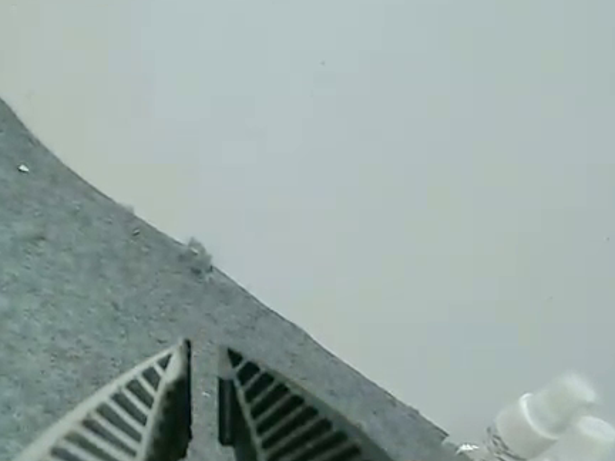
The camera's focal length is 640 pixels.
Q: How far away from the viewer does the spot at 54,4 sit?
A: About 62.6 centimeters
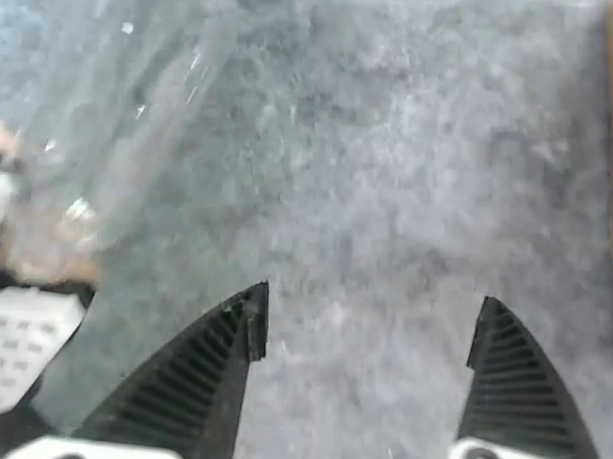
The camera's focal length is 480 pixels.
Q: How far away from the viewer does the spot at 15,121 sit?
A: About 16.3 centimeters
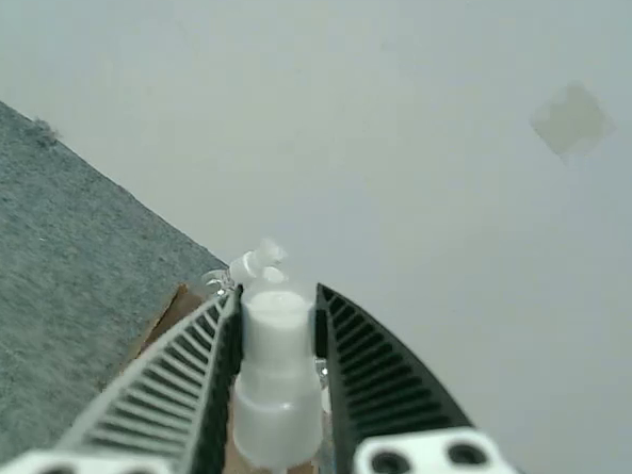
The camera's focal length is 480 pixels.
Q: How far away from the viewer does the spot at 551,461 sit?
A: About 67.1 centimeters
